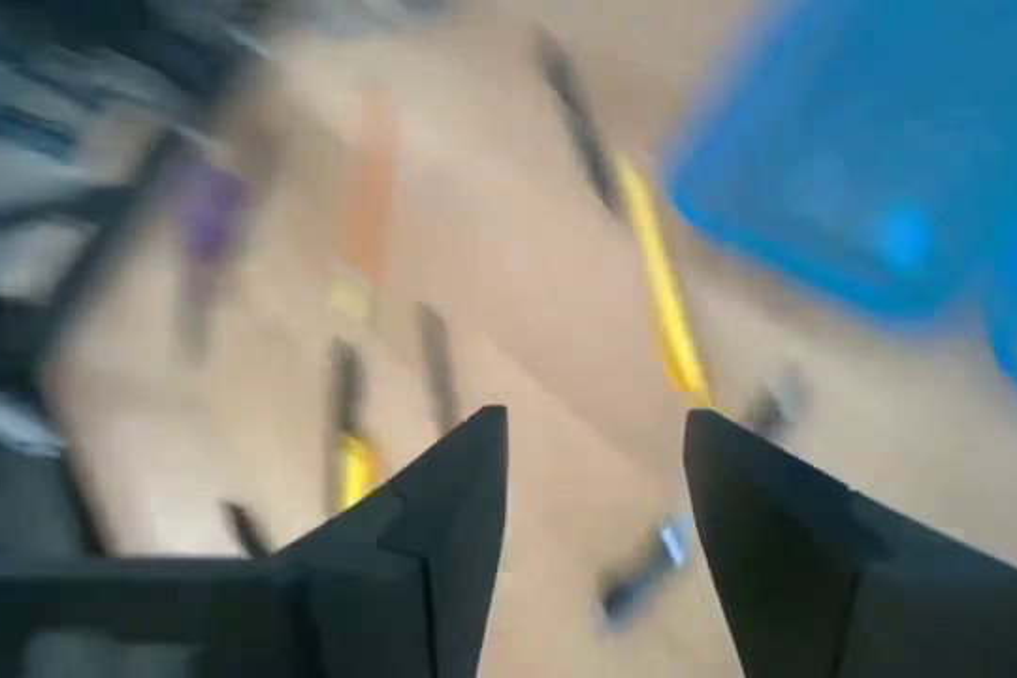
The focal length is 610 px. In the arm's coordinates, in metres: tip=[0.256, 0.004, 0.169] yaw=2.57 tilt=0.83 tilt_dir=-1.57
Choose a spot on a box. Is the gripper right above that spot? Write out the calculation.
Box: at (920, 179)
Going straight down, the gripper lands at: (778, 491)
Error right in the picture: about 0.072 m
Error up in the picture: about 0.130 m
Picture right, in the arm's axes = (cos(yaw), sin(yaw)) = (cos(2.57), sin(2.57)) = (-0.841, 0.541)
Picture up, in the arm's axes = (-sin(yaw), cos(yaw)) = (-0.541, -0.841)
Move = error right * picture right + error up * picture up = 0.072 * (-0.841, 0.541) + 0.130 * (-0.541, -0.841) = (-0.131, -0.070) m
Goal = tip + move = (0.256, 0.004) + (-0.131, -0.070) = (0.125, -0.066) m
Distance to move = sqrt((-0.131)^2 + (-0.070)^2) = 0.149 m
Lined up (within 0.02 m)? 0.149 >= 0.02, so no
